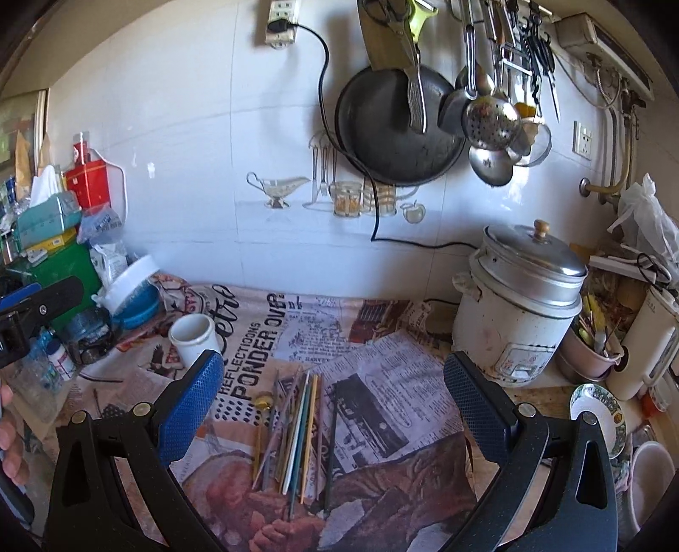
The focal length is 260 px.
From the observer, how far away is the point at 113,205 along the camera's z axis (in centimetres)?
52.6

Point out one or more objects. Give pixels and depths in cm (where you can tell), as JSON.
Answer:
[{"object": "pan", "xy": [399, 127], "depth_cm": 36.0}, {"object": "plate", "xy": [599, 418]}, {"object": "white rice cooker", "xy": [517, 306], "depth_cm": 33.0}, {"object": "empty white cup", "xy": [195, 337]}, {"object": "small gold spoon", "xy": [263, 401], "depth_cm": 40.0}]

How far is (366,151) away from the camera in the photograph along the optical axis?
1.292 ft

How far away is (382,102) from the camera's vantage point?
1.108ft

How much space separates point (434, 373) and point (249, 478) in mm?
376

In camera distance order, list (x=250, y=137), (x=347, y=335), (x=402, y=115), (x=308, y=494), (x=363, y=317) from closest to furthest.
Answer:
1. (x=308, y=494)
2. (x=402, y=115)
3. (x=250, y=137)
4. (x=347, y=335)
5. (x=363, y=317)

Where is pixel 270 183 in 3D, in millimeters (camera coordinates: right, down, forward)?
(-126, -198, 498)

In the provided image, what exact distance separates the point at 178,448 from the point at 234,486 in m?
0.32

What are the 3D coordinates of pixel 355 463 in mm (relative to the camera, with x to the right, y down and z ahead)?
(33, 264, 310)

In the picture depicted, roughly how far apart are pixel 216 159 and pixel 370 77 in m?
0.35

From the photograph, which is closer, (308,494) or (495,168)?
(308,494)

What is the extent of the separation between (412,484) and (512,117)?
0.59 meters

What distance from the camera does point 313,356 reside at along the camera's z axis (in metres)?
0.51

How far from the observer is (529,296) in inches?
12.52

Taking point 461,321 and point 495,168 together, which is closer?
point 495,168

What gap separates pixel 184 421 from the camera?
7.1 centimetres

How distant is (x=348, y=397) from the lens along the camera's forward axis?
1.373 ft

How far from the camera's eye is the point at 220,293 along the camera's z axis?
0.60m
